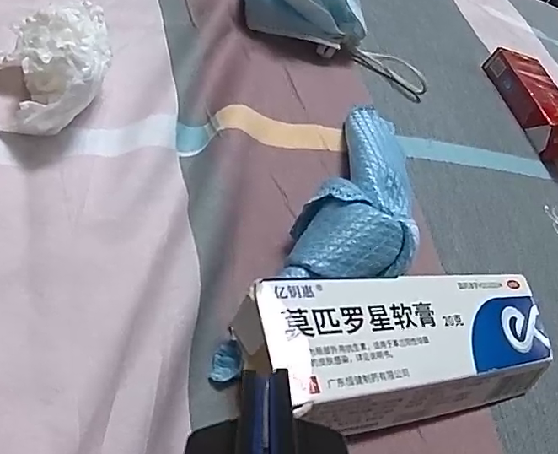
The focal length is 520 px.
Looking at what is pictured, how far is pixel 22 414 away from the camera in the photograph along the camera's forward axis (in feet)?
0.422

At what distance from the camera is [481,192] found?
0.271 metres

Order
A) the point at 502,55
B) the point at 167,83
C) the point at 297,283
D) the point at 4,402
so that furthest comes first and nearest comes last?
the point at 502,55 > the point at 167,83 > the point at 297,283 > the point at 4,402

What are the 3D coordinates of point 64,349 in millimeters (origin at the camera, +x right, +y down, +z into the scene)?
(-65, 37, 144)

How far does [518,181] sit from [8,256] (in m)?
0.279

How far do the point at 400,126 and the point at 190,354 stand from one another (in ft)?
0.579

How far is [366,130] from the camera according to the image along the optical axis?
0.763ft

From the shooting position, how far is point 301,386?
0.138m

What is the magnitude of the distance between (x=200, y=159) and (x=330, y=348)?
0.093 meters

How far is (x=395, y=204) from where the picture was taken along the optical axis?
0.207 metres

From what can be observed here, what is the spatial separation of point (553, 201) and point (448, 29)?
0.165 meters

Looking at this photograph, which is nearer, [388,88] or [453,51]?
[388,88]

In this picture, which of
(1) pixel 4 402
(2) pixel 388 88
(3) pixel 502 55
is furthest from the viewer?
(3) pixel 502 55

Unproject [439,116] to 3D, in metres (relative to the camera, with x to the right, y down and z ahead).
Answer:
(0.097, -0.067, 0.297)

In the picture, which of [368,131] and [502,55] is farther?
[502,55]

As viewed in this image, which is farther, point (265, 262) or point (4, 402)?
point (265, 262)

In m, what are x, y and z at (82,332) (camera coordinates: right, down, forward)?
(-0.060, 0.032, 0.149)

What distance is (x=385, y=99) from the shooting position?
283 mm

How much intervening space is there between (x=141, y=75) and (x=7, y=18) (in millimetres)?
75

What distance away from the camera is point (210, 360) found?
0.160 metres

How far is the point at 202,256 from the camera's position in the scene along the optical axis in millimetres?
178

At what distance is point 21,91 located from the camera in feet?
0.617

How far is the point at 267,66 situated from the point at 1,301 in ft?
0.566
